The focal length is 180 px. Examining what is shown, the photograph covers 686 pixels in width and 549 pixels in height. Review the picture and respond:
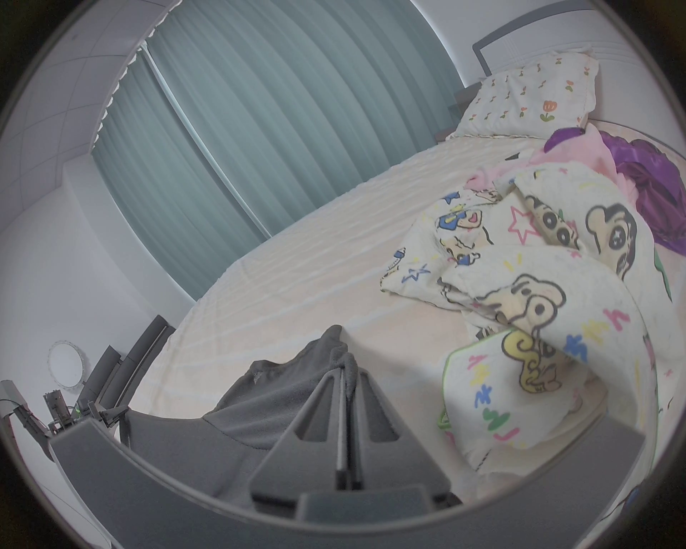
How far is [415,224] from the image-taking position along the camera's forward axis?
0.234 meters

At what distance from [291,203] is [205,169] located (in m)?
0.761

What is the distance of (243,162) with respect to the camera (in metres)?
1.110

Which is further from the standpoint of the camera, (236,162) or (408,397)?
(236,162)

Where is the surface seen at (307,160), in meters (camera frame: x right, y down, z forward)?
(-0.234, -0.768, 1.117)

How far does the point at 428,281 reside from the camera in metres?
0.150

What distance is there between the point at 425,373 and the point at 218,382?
31.1cm

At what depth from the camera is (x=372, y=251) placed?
0.989 ft

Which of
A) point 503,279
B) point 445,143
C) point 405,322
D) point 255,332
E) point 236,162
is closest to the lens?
point 503,279

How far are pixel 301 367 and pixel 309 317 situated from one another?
85mm

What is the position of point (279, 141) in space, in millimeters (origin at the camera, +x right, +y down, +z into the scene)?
(-421, -894, 1037)

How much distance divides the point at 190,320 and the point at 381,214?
0.920 metres

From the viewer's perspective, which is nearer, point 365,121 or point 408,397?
point 408,397

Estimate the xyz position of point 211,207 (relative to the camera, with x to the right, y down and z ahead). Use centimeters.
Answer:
(-109.1, -56.2, 129.4)

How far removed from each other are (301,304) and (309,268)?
11.6cm

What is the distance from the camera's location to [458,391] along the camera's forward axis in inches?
2.85

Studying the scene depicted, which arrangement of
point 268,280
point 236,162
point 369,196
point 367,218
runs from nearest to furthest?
point 367,218, point 268,280, point 369,196, point 236,162

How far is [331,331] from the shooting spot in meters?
0.196

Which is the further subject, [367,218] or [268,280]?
[268,280]

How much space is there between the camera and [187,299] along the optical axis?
188.9 centimetres

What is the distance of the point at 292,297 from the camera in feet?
1.073

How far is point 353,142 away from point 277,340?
4.090ft

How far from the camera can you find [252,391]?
7.14 inches
